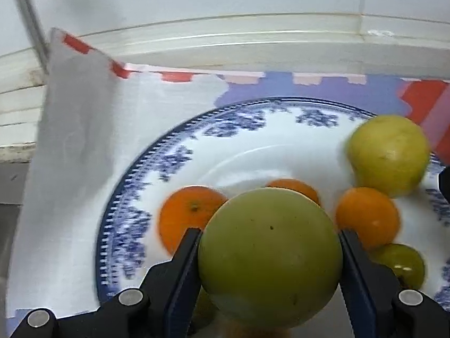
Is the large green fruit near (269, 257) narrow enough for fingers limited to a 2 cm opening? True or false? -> false
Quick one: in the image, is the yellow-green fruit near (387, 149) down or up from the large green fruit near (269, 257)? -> up
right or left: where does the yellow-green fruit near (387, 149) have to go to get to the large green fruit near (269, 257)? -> left
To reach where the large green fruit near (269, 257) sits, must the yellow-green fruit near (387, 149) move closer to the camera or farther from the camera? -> closer
